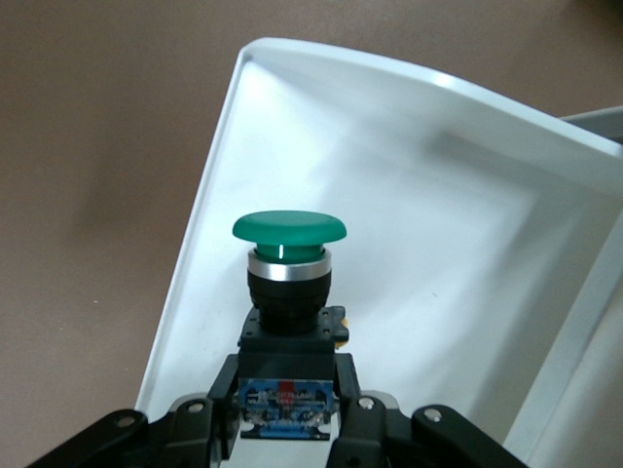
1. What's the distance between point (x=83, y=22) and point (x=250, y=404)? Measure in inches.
10.3 inches
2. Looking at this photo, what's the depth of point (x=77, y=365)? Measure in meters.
0.299 meters
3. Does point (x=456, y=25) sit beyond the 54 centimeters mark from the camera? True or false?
false
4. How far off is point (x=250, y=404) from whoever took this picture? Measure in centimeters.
13.3 centimeters
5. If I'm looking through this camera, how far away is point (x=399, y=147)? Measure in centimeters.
17.2 centimeters
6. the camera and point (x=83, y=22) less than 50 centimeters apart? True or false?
true
